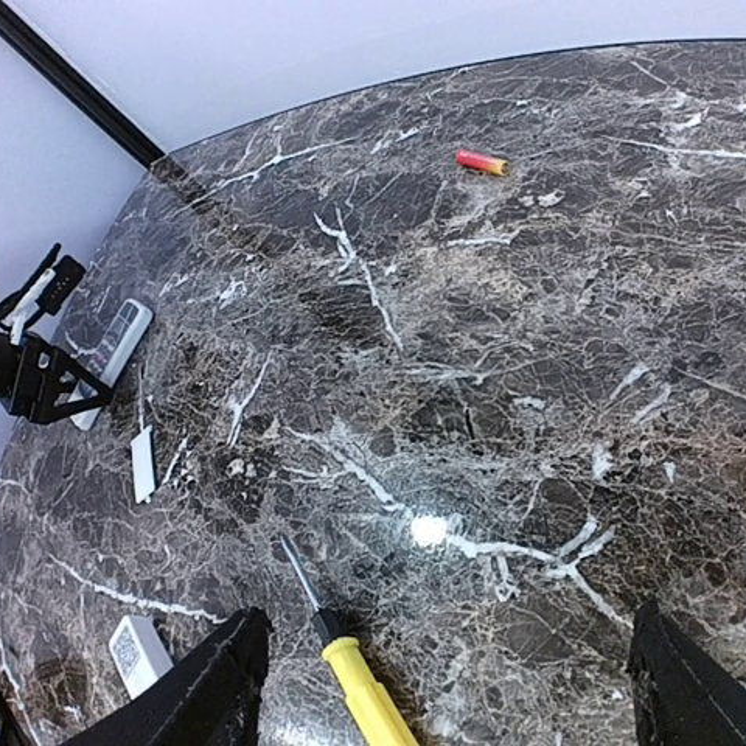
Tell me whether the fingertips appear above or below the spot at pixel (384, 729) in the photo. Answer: above
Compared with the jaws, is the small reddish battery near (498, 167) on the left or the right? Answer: right
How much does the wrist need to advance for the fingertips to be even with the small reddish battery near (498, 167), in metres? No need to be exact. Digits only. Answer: 0.29
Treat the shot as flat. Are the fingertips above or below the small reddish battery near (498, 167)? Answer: below
